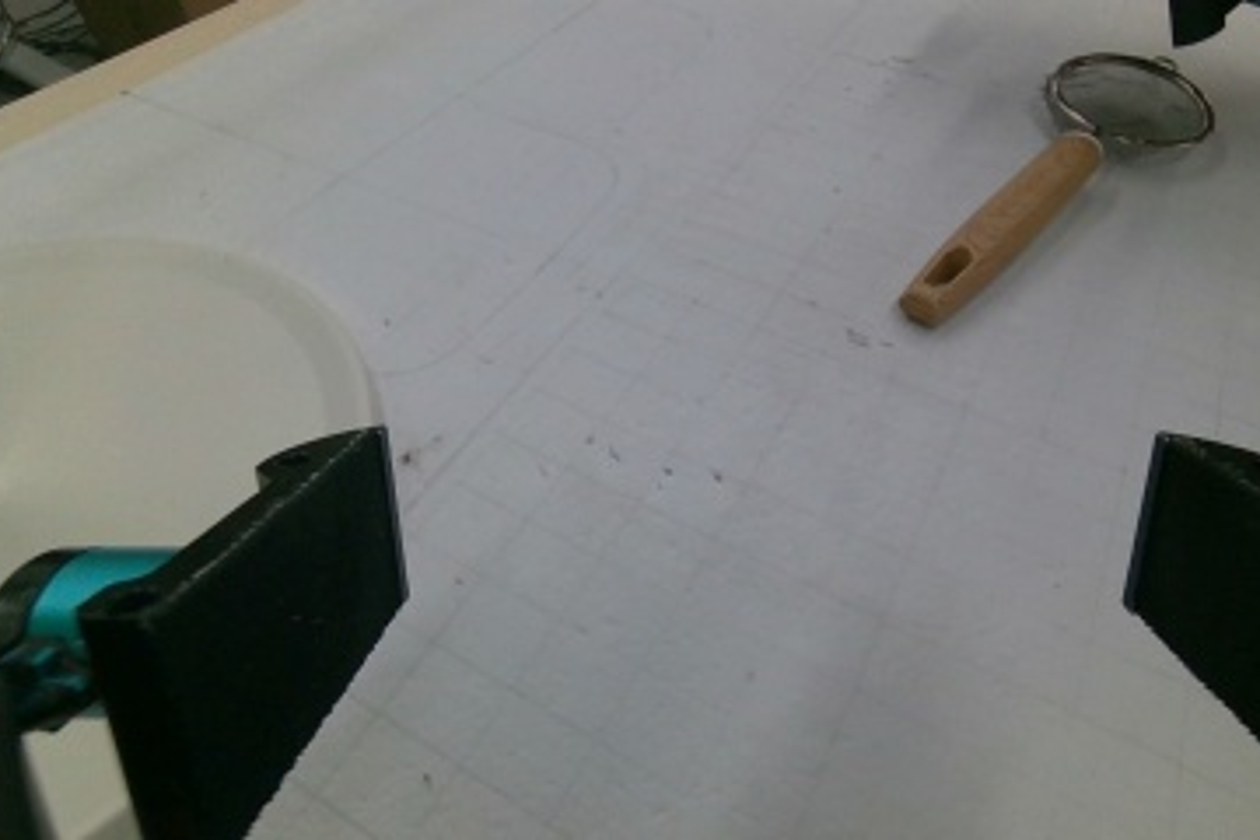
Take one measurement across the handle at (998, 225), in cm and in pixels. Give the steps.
Physical size ≈ 2.1 cm
Edges: (981, 208), (1021, 247)
Size in the image = √((1021 − 981)² + (247 − 208)²) = 56 px
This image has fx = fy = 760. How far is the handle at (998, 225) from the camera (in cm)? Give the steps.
Distance from the camera = focal length × physical size / size in the image = 760 × 2.1 / 56 = 28.5 cm
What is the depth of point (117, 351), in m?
0.228
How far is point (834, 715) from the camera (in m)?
0.177
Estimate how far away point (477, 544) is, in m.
0.202
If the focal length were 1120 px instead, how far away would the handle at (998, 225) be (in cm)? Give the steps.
Distance from the camera = focal length × physical size / size in the image = 1120 × 2.1 / 56 = 42.0 cm
